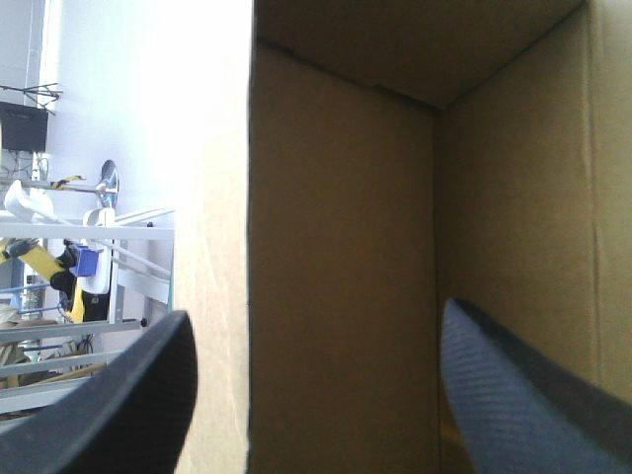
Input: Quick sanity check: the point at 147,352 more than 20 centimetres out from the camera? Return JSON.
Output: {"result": false}
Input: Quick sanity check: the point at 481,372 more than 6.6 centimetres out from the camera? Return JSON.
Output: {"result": true}
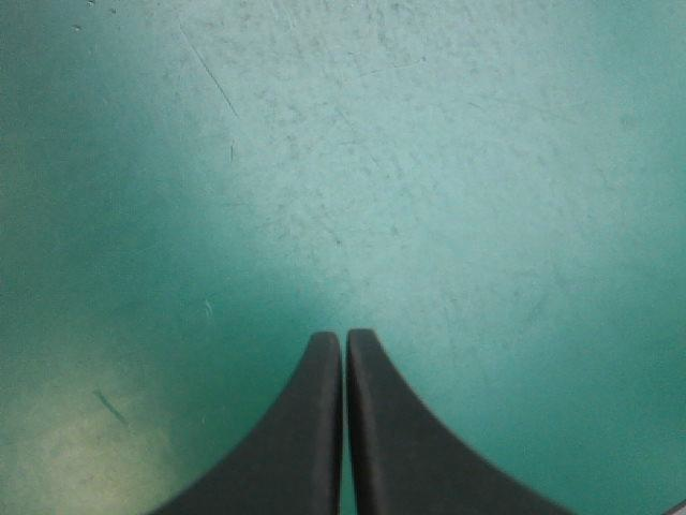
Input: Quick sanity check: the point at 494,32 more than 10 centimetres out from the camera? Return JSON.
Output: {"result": true}
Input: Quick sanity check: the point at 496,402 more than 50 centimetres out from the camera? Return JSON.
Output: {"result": false}
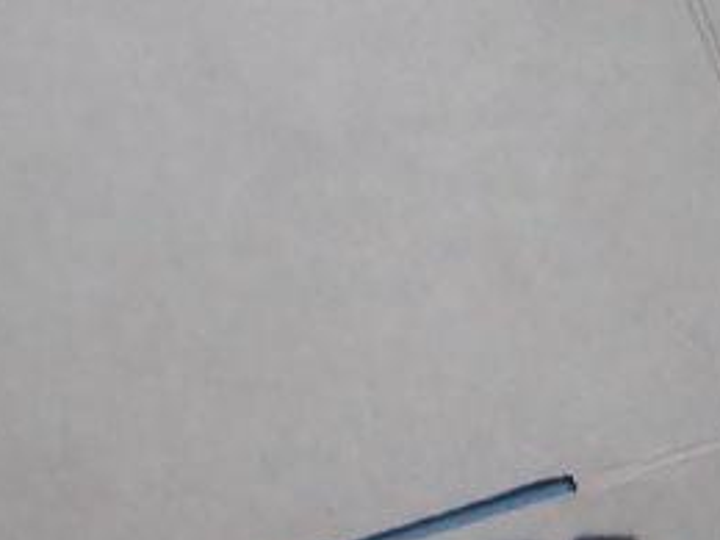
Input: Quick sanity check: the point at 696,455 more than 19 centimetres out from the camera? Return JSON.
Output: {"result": true}
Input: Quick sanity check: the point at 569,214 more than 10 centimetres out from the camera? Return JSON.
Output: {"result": true}
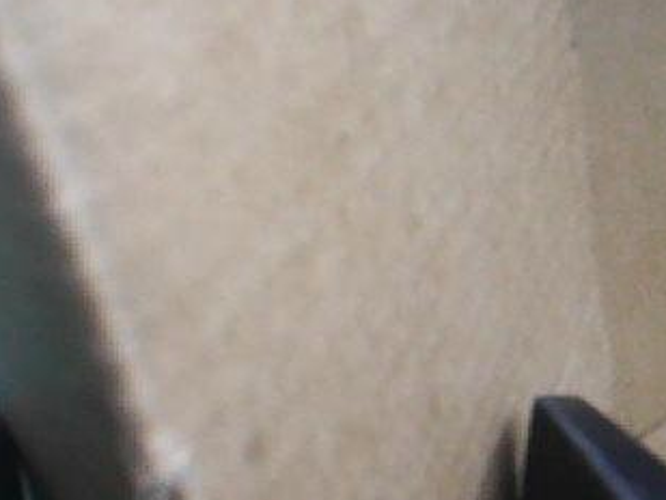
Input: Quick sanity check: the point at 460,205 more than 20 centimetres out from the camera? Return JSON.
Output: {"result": false}
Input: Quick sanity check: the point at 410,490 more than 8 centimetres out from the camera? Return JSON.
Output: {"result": true}
